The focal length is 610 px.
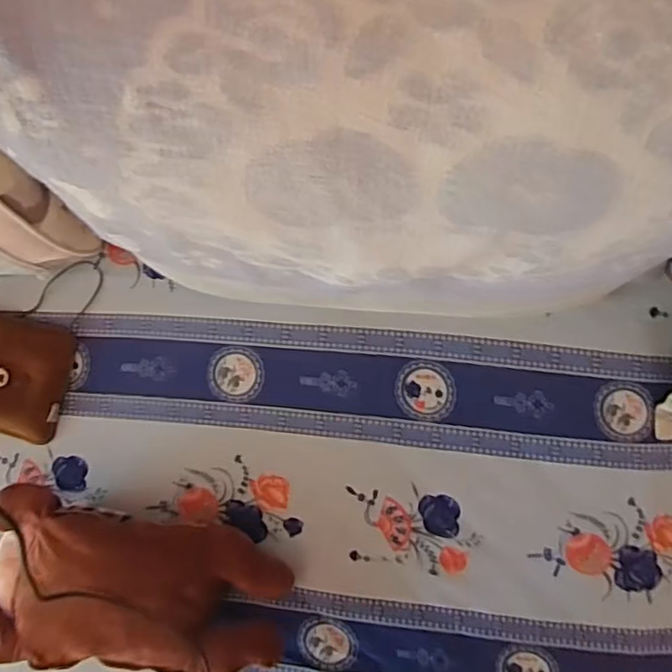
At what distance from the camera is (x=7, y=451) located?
959 millimetres

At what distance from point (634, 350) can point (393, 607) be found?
49.8 centimetres

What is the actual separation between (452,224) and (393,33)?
0.573 ft

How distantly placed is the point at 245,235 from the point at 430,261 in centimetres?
17.5

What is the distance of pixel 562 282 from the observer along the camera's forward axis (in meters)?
0.668

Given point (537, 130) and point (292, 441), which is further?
point (292, 441)

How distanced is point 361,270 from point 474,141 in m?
0.198

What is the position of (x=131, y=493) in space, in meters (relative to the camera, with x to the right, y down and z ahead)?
(-0.315, 0.243, 0.941)

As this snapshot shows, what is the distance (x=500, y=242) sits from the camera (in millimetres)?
547

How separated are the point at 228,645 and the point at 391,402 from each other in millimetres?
401

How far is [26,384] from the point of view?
931 millimetres

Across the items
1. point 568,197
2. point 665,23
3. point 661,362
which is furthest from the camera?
point 661,362

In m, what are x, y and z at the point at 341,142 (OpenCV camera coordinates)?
(0.004, -0.143, 0.446)

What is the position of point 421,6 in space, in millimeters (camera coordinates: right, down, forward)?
(54, -211, 384)

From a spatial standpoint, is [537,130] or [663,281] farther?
[663,281]

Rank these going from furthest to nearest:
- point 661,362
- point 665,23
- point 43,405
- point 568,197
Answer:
1. point 43,405
2. point 661,362
3. point 568,197
4. point 665,23

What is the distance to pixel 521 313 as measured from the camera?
2.813ft

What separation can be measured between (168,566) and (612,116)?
0.740 m

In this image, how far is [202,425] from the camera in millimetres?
927

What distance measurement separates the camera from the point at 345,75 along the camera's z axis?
40.8cm

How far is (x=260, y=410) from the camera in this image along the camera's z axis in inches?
35.88

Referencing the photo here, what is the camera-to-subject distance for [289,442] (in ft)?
2.972

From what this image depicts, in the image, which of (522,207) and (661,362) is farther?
(661,362)
